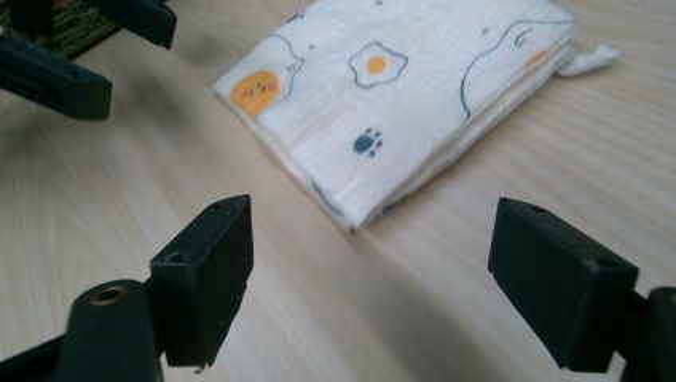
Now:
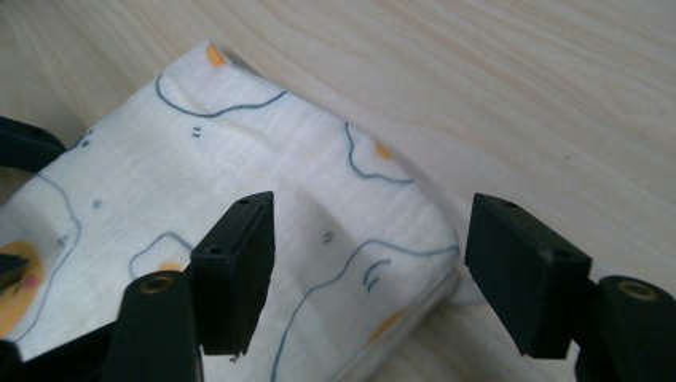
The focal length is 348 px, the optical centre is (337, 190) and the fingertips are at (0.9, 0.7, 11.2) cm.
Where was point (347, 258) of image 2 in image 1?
[501, 35]
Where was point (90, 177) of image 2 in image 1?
[307, 33]
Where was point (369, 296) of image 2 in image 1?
[520, 49]
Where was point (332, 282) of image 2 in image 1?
[492, 49]
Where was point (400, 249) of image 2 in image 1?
[539, 21]
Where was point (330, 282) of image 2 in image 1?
[491, 50]
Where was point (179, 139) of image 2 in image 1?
[367, 6]
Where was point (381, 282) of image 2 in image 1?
[528, 40]
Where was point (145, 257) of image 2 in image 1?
[360, 56]
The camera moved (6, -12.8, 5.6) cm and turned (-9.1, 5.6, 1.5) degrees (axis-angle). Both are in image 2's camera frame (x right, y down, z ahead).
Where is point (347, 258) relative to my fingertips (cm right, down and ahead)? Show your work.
Match in image 1: (501, 35)
Lens distortion: small
Corrected for the turn = (501, 35) rotated by (9.1, -5.6, -1.5) degrees = (469, -33)
Disparity in y = -33 - 258 = -291 px
Pixels from centre = -33 - 190 = -223 px
Depth = (focal length * move down - pixels from centre * move ahead) / disparity = (348 * (-12.8) - (-223) * 5.6) / (-291) = (-4454.4 - (-1248.8)) / (-291) = -3205.6 / (-291) = 11.0 cm
Right of the camera = (x - centre x) * depth / focal length = (347 - 337) * 11.0 / 348 = 0.3 cm
Down from the camera = (y - centre y) * depth / focal length = (258 - 190) * 11.0 / 348 = 2.1 cm
From the fingertips = (right, down, depth) - fingertips = (0.3, 2.1, 11.0) - (0.9, 0.7, 11.2) = (-0.6, 1.4, -0.2) cm
If I closed now, would that point be between the fingertips? maybe
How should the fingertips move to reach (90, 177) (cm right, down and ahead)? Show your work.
Match in image 1: (307, 33)
Lens distortion: small
Corrected for the turn = (307, 33) rotated by (9.1, -5.6, -1.5) degrees = (262, -41)
Disparity in y = -41 - 177 = -218 px
Pixels from centre = -41 - 190 = -231 px
Depth = (focal length * move down - pixels from centre * move ahead) / disparity = (348 * (-12.8) - (-231) * 5.6) / (-218) = (-4454.4 - (-1293.6)) / (-218) = -3160.8 / (-218) = 14.5 cm
Right of the camera = (x - centre x) * depth / focal length = (90 - 337) * 14.5 / 348 = -10.3 cm
Down from the camera = (y - centre y) * depth / focal length = (177 - 190) * 14.5 / 348 = -0.5 cm
From the fingertips = (right, down, depth) - fingertips = (-10.3, -0.5, 14.5) - (0.9, 0.7, 11.2) = (-11.2, -1.2, 3.3) cm
If I closed now, would that point be between the fingertips? no
